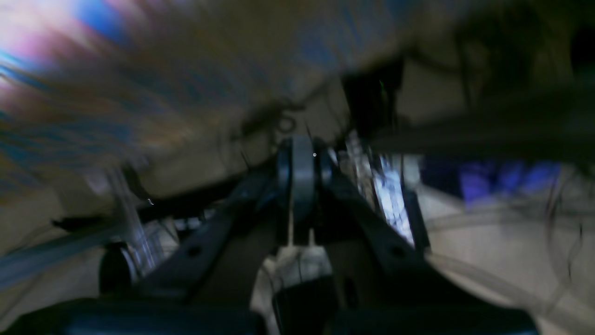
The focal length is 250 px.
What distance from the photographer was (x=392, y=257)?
0.204ft
